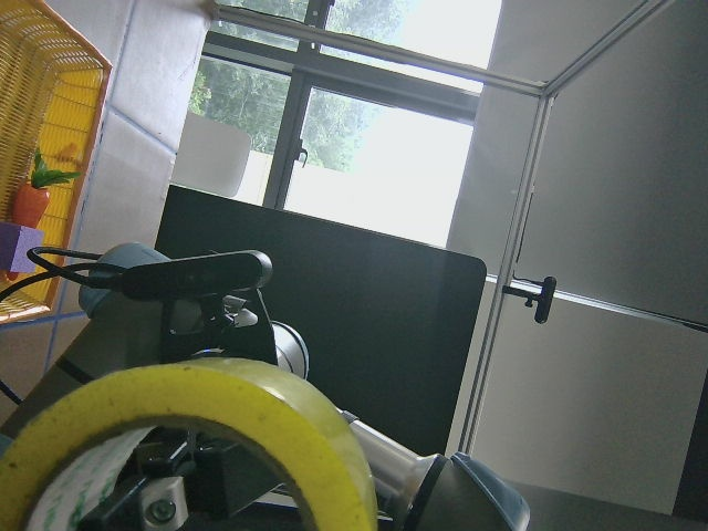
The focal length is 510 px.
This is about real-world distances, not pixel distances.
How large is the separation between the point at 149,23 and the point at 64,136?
0.386 metres

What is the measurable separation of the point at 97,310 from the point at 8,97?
0.411 metres

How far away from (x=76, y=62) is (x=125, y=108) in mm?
264

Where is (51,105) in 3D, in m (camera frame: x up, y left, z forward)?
(0.242, 0.449, 0.760)

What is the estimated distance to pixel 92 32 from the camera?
2.747 ft

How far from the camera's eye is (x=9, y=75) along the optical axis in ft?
2.162

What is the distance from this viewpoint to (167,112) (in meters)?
1.214

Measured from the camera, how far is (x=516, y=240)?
51.64 inches

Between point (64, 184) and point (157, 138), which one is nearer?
point (64, 184)

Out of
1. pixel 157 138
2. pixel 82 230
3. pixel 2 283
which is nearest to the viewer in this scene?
pixel 2 283

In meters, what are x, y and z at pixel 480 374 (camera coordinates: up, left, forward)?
(-0.261, -0.310, 1.267)

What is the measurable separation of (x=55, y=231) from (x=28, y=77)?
220mm

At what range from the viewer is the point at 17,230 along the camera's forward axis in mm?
653

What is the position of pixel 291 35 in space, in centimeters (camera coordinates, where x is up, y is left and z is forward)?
(58.8, 15.9, 129.9)

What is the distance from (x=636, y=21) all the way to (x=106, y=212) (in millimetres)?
1064

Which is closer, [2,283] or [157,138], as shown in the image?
[2,283]

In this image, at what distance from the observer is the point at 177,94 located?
4.091ft

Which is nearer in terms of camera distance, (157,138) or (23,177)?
(23,177)

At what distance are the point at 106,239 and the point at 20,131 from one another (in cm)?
38.3

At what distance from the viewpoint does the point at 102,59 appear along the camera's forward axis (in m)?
0.764

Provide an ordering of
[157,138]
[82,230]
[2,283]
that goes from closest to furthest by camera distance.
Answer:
1. [2,283]
2. [82,230]
3. [157,138]

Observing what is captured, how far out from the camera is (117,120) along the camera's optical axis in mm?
993

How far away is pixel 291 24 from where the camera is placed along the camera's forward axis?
1.288 m
